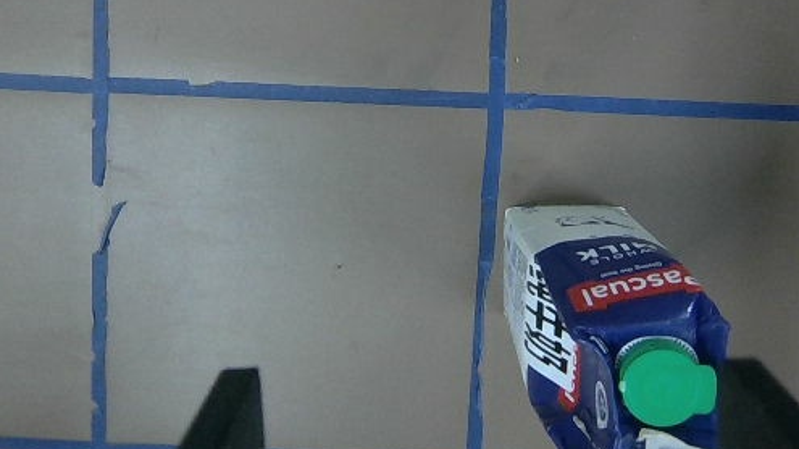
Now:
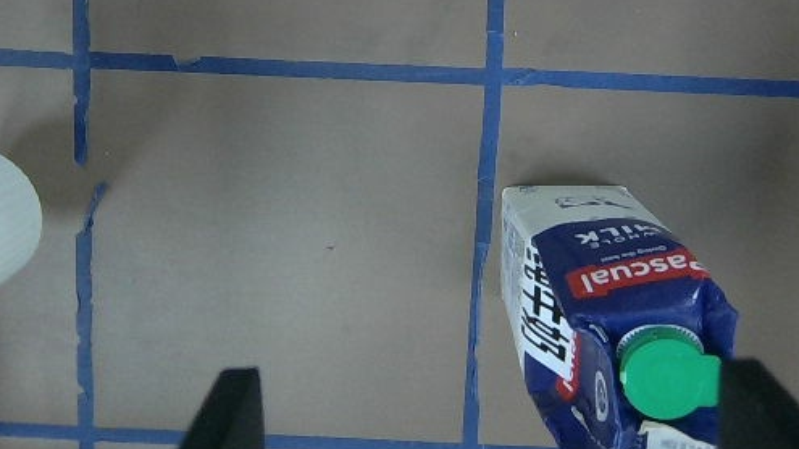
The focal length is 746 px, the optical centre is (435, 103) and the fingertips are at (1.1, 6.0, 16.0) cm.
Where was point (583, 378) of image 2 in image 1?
[584, 389]
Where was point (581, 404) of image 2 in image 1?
[583, 413]
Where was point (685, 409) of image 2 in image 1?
[681, 416]
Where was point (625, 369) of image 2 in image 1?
[624, 378]
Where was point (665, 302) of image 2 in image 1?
[662, 315]
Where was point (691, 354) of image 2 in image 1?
[687, 364]
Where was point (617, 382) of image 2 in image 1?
[617, 391]
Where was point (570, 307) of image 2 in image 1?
[571, 320]
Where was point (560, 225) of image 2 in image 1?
[561, 243]
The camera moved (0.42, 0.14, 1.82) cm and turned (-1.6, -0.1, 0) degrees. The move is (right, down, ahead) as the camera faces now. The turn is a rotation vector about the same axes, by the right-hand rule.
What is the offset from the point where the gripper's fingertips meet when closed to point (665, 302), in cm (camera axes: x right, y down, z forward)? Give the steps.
In image 1: (662, 315)
Lens distortion: small
Corrected for the turn = (662, 315) rotated by (1.6, 0.1, 0) degrees = (662, 293)
Disparity in y = 293 − 302 = -9 px, too small to triangulate
Depth by eye ≈ 27.8 cm
Right of the camera = (x − centre x) × depth / focal length = (665 − 435) × 27.8 / 746 = 8.6 cm
Down from the camera = (y − centre y) × depth / focal length = (302 − 103) × 27.8 / 746 = 7.4 cm
Offset = (right, down, depth) − fingertips = (8.6, 7.4, 27.8) − (1.1, 6.0, 16.0) = (7.5, 1.4, 11.8) cm
Between the fingers? no
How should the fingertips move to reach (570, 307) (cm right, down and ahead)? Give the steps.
In image 1: (571, 320)
Lens distortion: small
Corrected for the turn = (571, 320) rotated by (1.6, 0.1, 0) degrees = (571, 298)
Disparity in y = 298 − 307 = -9 px, too small to triangulate
Depth by eye ≈ 28.0 cm
Right of the camera = (x − centre x) × depth / focal length = (570 − 435) × 28.0 / 746 = 5.1 cm
Down from the camera = (y − centre y) × depth / focal length = (307 − 103) × 28.0 / 746 = 7.7 cm
Offset = (right, down, depth) − fingertips = (5.1, 7.7, 28.0) − (1.1, 6.0, 16.0) = (4.0, 1.7, 12.0) cm
Between the fingers? no
